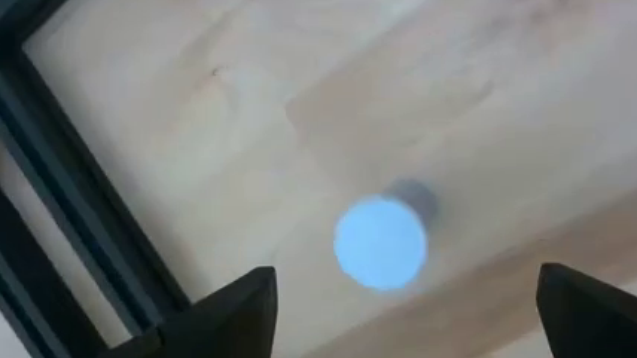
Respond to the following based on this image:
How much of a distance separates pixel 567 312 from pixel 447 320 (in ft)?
0.357

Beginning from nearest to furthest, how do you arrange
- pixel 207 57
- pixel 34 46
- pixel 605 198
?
pixel 605 198, pixel 207 57, pixel 34 46

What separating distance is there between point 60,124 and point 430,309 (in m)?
0.183

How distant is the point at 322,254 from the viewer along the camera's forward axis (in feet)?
0.669

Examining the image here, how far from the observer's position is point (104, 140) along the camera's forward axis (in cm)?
22.9

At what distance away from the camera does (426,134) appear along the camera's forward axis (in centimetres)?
18.5

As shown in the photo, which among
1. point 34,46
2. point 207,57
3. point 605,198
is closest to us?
point 605,198

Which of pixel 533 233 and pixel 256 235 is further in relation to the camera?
pixel 256 235

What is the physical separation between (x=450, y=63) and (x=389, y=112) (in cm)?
2.9

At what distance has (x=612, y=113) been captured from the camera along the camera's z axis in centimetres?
16.4

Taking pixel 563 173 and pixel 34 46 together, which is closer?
pixel 563 173

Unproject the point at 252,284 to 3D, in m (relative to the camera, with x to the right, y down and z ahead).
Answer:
(-0.013, 0.021, 0.095)

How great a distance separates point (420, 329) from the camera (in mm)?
195

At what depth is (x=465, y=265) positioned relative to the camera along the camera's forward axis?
18.6cm

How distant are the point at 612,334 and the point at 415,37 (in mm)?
135

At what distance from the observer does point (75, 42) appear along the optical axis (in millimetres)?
227

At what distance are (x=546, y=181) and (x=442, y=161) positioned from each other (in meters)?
0.040

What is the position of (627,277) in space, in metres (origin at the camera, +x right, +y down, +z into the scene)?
(0.116, 0.037, 0.168)

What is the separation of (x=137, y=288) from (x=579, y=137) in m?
0.188

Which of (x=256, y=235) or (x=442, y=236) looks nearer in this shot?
(x=442, y=236)

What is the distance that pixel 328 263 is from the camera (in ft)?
0.668

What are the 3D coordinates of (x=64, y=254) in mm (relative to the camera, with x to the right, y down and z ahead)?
(-121, 37, 240)

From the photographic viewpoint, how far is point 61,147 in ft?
0.721
